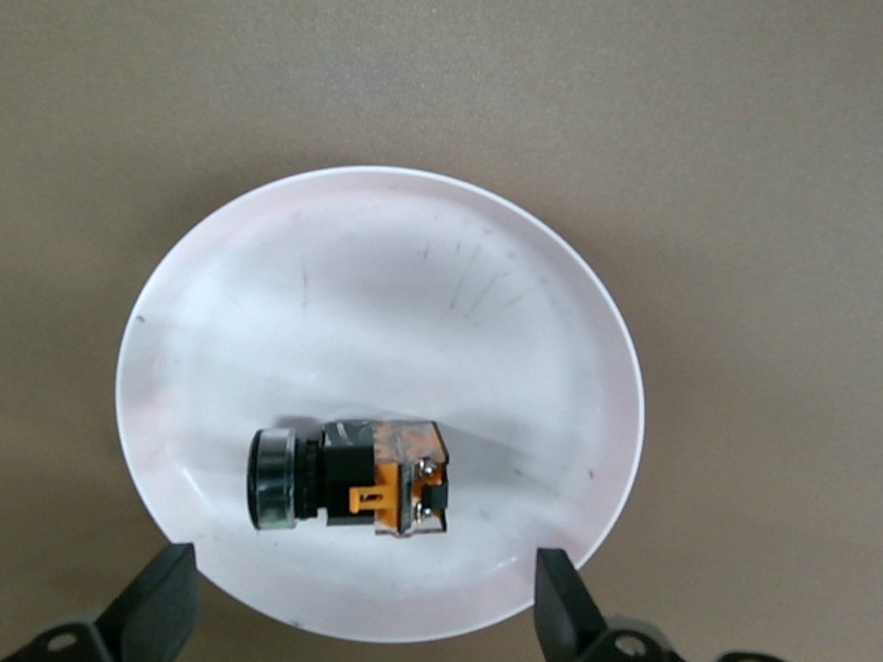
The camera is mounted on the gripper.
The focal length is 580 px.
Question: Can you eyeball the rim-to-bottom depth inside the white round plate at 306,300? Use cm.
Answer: About 2 centimeters

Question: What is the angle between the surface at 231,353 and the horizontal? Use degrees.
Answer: About 6 degrees

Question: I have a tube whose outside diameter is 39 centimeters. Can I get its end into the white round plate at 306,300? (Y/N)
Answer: N

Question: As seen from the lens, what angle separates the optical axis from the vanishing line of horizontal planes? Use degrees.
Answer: About 72 degrees

